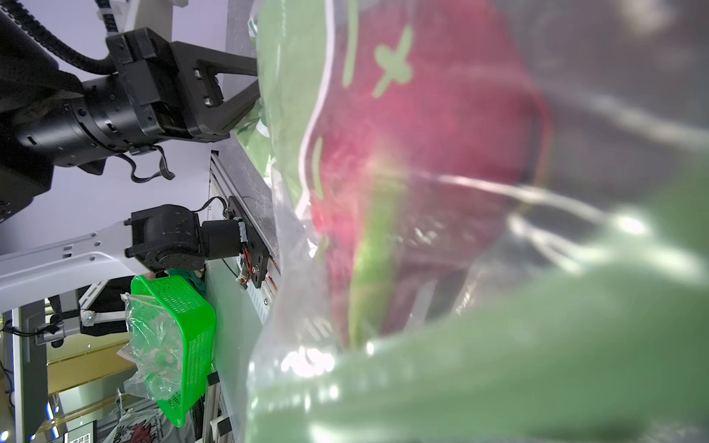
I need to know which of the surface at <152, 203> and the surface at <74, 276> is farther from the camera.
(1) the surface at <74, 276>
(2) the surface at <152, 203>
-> 2
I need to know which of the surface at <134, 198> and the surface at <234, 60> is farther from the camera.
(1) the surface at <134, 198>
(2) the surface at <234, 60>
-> 1
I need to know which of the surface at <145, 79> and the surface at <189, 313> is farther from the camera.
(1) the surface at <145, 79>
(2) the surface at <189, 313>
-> 2
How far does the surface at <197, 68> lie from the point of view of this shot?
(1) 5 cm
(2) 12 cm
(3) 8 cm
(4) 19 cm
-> 4
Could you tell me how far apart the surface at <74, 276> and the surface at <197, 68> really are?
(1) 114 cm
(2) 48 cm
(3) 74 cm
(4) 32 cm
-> 4
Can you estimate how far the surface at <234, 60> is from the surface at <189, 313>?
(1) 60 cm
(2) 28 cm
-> 1
